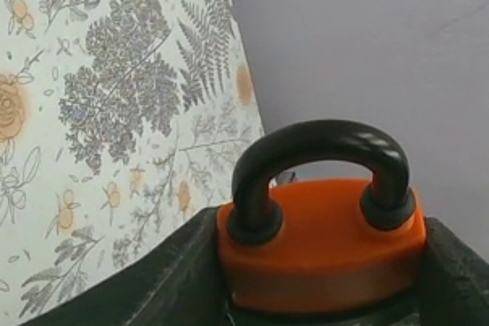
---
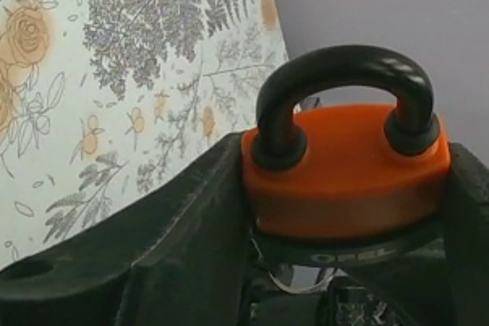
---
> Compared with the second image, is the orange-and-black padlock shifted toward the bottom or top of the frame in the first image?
bottom
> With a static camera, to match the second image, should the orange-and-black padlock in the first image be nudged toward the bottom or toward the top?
toward the top
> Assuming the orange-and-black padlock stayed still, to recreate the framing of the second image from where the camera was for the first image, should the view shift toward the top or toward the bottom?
toward the bottom
